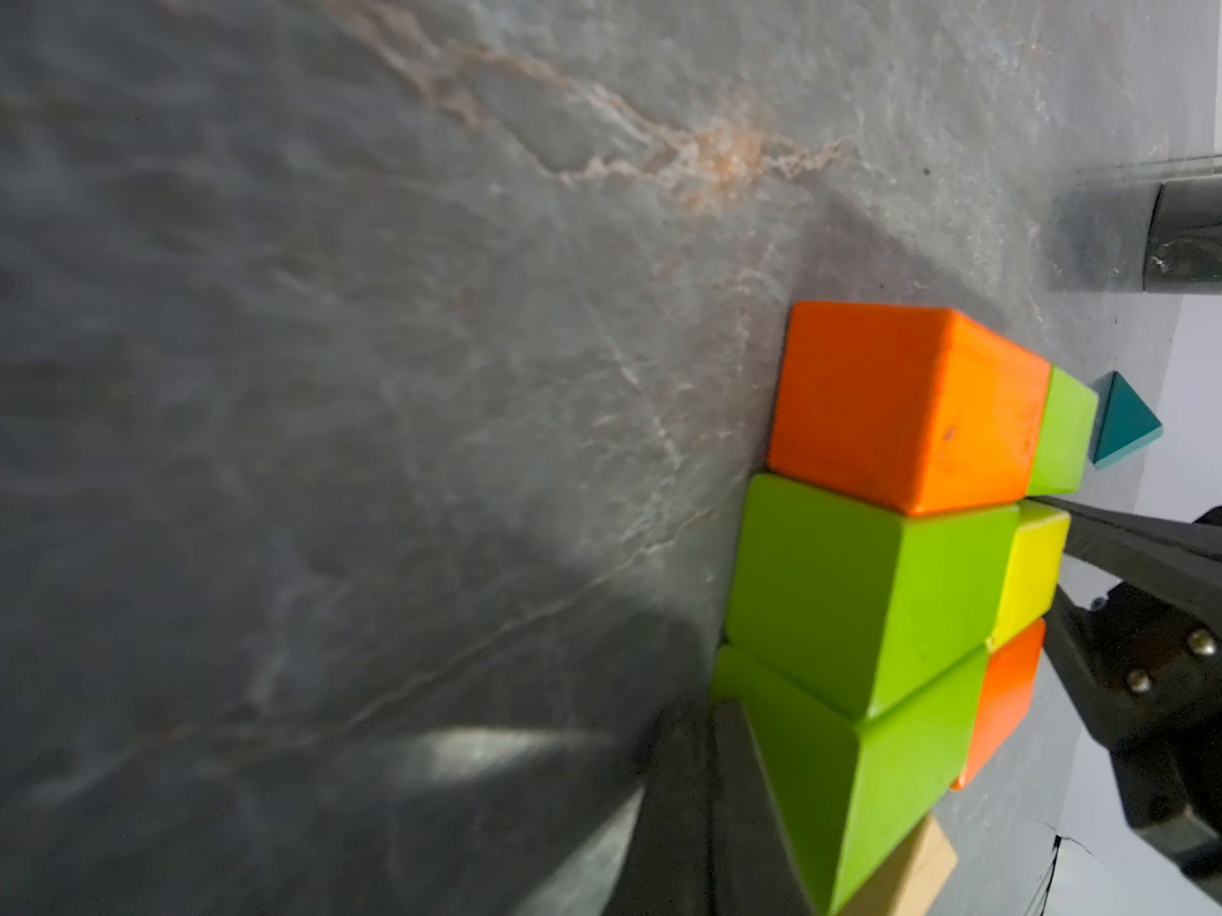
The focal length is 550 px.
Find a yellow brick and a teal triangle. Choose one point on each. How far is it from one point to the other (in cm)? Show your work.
Yellow brick: pixel (1043, 523), depth: about 14.1 cm
Teal triangle: pixel (1131, 424), depth: about 34.0 cm
Difference across the image: about 18.4 cm
Depth difference = 34.0 - 14.1 = 19.9 cm
Straight-line distance = sqrt(difference across the image^2 + depth difference^2) = sqrt(18.4^2 + 19.9^2) = 27.1 cm
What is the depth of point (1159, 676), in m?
0.152
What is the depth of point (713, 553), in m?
0.097
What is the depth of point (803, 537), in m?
0.092
